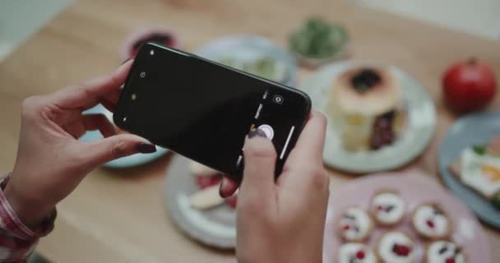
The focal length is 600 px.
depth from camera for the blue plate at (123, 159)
0.753 m.

